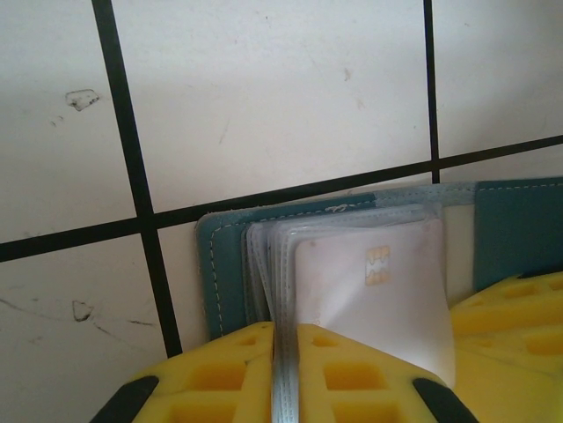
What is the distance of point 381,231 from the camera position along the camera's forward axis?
10.1 cm

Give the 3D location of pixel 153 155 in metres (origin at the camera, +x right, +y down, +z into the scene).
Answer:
(-0.031, -0.014, 0.084)

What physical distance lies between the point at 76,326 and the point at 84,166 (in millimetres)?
37

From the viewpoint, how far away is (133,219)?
0.275 feet

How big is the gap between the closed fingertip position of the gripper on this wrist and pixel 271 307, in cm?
0.9

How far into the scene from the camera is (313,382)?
0.062 m

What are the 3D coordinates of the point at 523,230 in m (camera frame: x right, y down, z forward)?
(0.095, 0.007, 0.134)

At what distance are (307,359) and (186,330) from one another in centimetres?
3.8

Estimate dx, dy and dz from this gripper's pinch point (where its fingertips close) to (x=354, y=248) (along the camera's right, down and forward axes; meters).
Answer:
(0.019, -0.024, 0.004)

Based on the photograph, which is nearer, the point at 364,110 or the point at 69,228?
the point at 69,228

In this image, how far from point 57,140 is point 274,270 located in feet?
0.192

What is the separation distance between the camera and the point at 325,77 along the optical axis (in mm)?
102

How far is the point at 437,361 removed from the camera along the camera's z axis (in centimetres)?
10.9

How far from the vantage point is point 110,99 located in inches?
3.10

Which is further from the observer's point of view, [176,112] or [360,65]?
[360,65]

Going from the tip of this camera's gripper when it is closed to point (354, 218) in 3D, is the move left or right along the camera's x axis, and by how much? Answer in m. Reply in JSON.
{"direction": "right", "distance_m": 0.020}

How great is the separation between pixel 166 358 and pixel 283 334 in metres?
0.032

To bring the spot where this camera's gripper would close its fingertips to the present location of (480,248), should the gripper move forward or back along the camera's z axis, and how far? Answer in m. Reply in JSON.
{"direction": "forward", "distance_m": 0.036}

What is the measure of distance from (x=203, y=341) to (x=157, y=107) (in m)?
0.063

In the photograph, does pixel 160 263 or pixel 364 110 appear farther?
pixel 364 110

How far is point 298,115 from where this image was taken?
10.0 centimetres

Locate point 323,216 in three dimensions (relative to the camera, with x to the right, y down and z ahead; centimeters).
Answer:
(1.2, 0.1, 9.9)

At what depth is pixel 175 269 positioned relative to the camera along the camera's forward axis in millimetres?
90

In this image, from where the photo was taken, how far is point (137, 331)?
0.088 metres

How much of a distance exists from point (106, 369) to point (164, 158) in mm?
54
